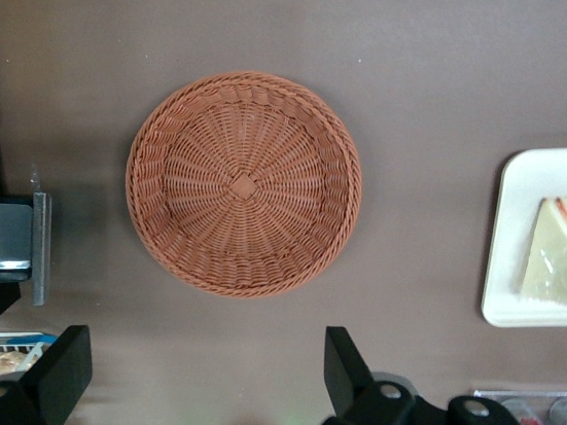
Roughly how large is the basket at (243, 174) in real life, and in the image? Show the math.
Real span ≈ 29.0 cm
Edges: (126, 184), (360, 184)
Span in the image = 360 - 126 = 234 px
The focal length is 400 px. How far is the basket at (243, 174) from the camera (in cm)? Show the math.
Depth = focal length * real span / span in the image = 400 * 29.0 / 234 = 49.6 cm
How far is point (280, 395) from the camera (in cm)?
66.3
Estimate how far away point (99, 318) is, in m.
0.63
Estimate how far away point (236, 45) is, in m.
0.49
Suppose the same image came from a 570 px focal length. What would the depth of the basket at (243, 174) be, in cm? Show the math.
Depth = focal length * real span / span in the image = 570 * 29.0 / 234 = 70.6 cm
